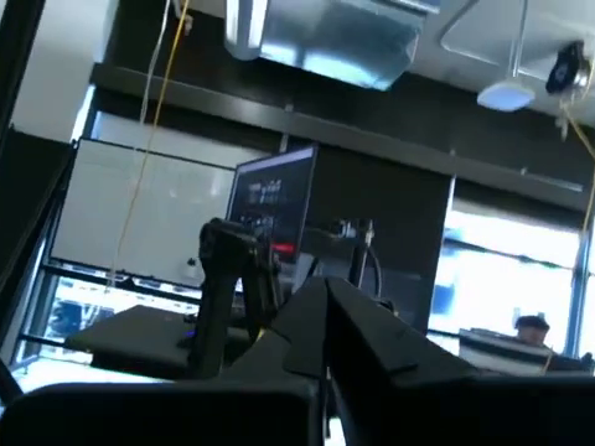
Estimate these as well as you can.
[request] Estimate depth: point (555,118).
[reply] 3427 millimetres.
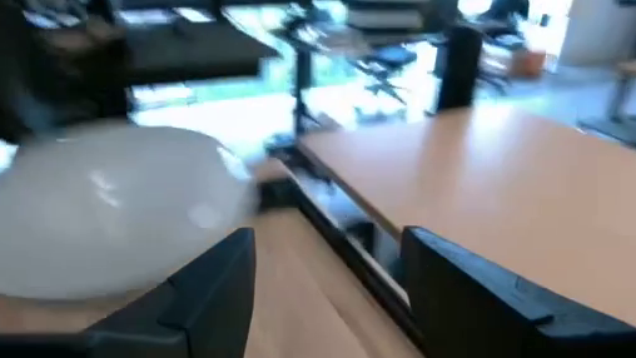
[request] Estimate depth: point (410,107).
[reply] 3124 millimetres.
